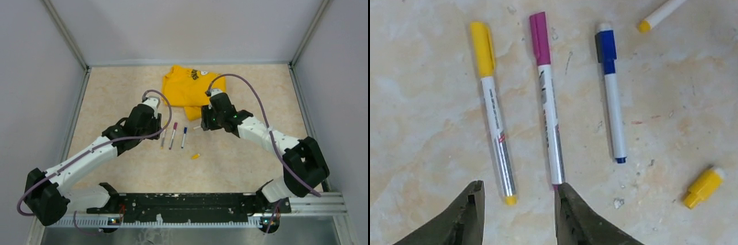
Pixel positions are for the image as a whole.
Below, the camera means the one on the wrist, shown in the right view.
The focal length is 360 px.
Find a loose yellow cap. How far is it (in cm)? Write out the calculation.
Pixel: (704, 187)
Endpoints: (684, 205), (721, 169)
Span in pixels = √((721 − 684)² + (205 − 169)²) = 52 px
Actual span ≈ 4.2 cm
Distance = focal length × actual span / span in pixels = 360 × 4.2 / 52 = 29.1 cm
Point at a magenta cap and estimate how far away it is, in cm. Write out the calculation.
Pixel: (539, 37)
Endpoints: (536, 13), (542, 64)
Span in pixels = √((542 − 536)² + (64 − 13)²) = 51 px
Actual span ≈ 3.9 cm
Distance = focal length × actual span / span in pixels = 360 × 3.9 / 51 = 27.5 cm
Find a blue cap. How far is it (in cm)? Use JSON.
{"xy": [605, 48], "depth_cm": 27.5}
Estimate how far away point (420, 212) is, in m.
0.279
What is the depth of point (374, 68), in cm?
27.2
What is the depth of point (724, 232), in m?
0.302
